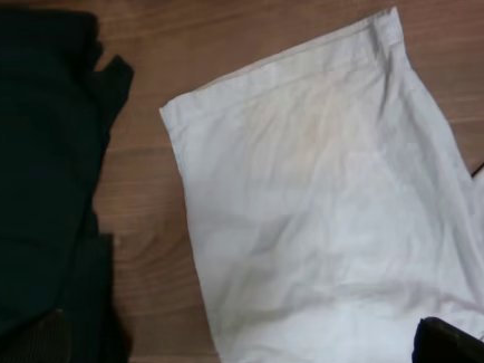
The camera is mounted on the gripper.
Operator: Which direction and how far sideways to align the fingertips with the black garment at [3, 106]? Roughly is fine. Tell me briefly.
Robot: Best guess: 238 millimetres to the left.
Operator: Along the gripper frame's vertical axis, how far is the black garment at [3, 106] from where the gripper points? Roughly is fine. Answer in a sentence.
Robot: That's 1 millimetre up, gripper frame.
